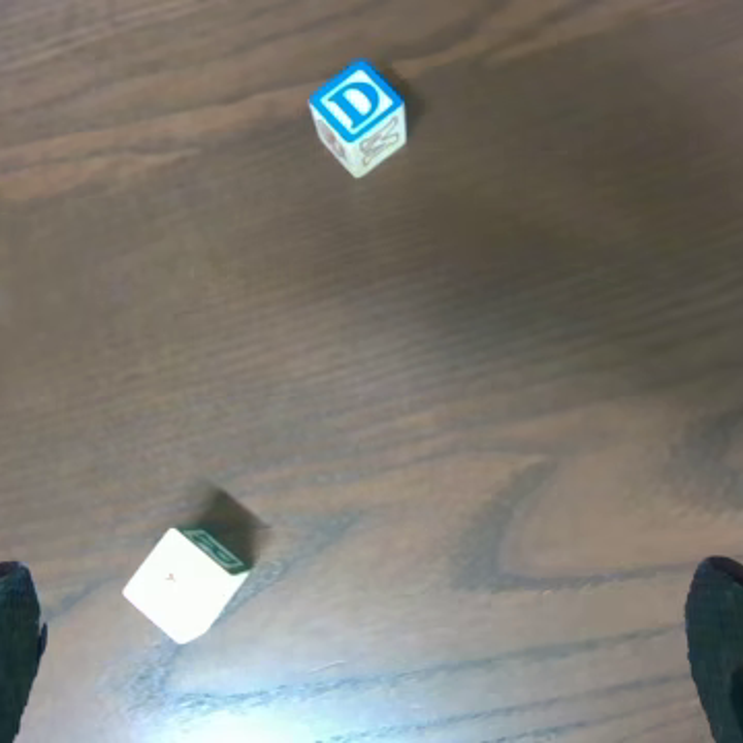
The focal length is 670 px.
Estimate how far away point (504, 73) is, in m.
0.304
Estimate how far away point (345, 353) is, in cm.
28.5
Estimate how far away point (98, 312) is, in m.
0.303
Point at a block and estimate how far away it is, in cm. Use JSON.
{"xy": [356, 104], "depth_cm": 27.6}
